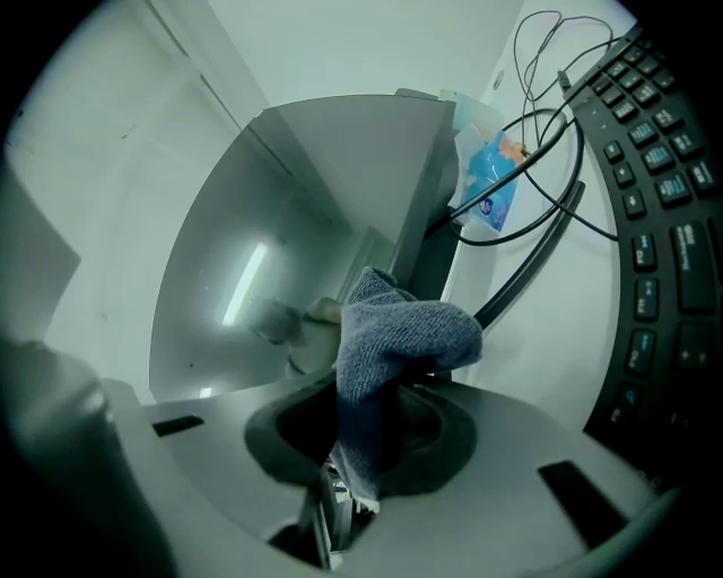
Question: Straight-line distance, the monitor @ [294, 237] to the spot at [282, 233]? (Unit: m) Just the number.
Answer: 0.23

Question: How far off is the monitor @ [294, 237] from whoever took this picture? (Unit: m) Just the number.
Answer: 2.87

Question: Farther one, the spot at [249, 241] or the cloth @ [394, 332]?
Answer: spot at [249, 241]

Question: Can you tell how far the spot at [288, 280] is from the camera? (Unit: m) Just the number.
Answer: 2.82

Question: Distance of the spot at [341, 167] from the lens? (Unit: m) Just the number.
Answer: 1.88

